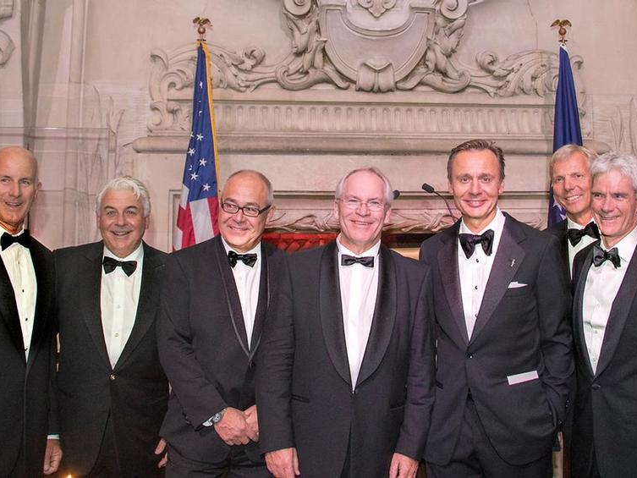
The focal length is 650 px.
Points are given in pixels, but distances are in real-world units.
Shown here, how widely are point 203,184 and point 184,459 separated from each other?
2532mm

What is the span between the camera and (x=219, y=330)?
2604 mm

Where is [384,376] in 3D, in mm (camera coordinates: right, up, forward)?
(245, -509, 2420)

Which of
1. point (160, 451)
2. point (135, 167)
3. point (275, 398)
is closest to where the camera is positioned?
point (275, 398)

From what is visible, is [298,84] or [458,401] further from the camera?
[298,84]

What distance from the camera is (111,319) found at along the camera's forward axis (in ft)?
9.57

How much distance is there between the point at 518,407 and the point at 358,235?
0.87 metres

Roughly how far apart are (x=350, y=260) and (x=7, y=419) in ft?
5.03

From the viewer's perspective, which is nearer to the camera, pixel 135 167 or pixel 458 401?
pixel 458 401

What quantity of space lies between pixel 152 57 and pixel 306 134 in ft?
4.47

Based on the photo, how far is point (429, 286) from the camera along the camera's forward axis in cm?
255

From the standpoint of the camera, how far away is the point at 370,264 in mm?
2501

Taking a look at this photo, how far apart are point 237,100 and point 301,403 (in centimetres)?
327

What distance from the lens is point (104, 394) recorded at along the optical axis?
2.77 m

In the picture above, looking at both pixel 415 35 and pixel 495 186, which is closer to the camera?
pixel 495 186

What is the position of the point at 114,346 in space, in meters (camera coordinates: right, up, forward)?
(-0.90, -0.48, 2.87)

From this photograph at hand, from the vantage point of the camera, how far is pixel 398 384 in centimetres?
246

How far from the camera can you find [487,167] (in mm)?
2549

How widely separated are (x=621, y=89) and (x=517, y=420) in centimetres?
410

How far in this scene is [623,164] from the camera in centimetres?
265

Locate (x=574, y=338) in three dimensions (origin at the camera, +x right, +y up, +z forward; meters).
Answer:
(1.05, -0.41, 2.69)

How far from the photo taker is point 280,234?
5437mm

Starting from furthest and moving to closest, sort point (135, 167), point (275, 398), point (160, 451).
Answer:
point (135, 167), point (160, 451), point (275, 398)
